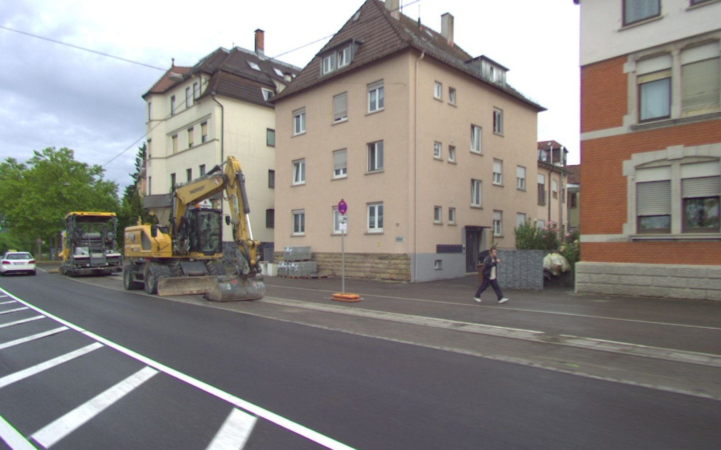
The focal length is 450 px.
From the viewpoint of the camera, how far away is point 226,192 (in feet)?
47.3

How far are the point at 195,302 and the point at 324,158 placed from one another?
11215mm

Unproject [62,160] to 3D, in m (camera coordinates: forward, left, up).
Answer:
(51.90, 34.50, 7.26)

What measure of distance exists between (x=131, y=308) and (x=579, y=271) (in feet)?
45.9

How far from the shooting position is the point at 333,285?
21.4 meters

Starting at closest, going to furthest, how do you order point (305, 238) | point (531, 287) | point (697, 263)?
point (697, 263)
point (531, 287)
point (305, 238)

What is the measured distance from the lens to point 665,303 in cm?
1269

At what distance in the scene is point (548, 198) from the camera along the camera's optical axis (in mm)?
34419

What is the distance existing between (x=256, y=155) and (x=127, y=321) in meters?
25.8

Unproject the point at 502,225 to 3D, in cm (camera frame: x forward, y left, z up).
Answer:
(2544, -791, -5)

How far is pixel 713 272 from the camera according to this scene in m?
12.1

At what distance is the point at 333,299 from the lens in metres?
15.6

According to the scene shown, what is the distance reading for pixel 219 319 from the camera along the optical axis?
35.2ft

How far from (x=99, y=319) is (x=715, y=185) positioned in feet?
53.8

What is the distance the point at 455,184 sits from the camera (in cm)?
2213

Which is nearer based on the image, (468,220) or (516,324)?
(516,324)

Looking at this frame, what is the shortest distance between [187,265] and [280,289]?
13.3 ft

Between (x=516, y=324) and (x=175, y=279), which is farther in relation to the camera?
(x=175, y=279)

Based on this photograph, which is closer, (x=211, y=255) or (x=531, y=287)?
(x=531, y=287)

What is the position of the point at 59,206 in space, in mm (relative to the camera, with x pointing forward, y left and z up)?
(53229, 35898, 2154)

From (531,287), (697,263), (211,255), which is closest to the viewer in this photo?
(697,263)

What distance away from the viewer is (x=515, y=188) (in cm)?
2655

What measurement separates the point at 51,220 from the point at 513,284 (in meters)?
51.1
